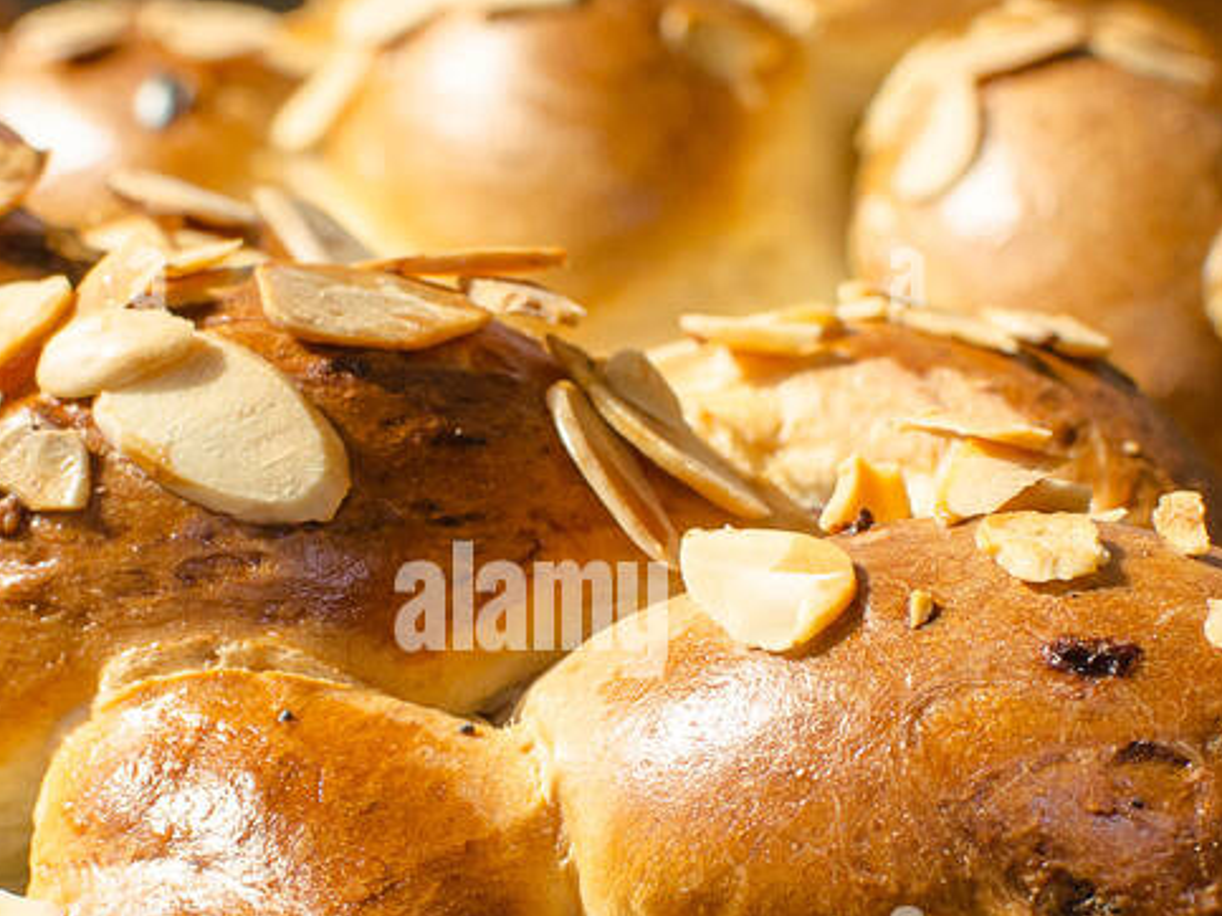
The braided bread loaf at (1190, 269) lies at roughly 47.0 centimeters from the camera.
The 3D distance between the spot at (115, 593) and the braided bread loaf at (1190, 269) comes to 14.6 centimeters.
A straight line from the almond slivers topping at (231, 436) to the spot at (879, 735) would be 5.7 centimeters long.
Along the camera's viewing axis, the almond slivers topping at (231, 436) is 37.1 centimeters out.
